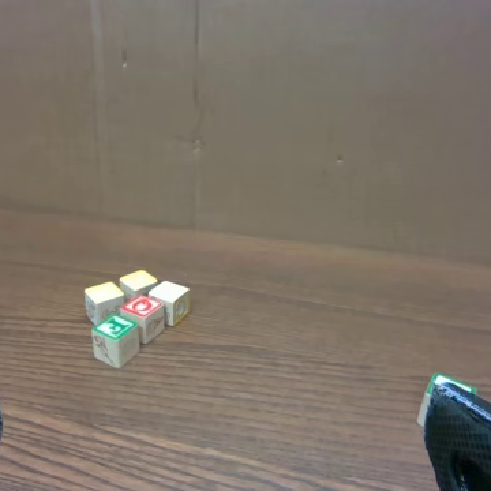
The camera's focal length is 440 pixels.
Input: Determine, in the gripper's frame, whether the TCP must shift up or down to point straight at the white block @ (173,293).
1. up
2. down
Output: 2. down
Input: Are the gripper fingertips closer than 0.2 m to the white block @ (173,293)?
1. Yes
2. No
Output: 2. No
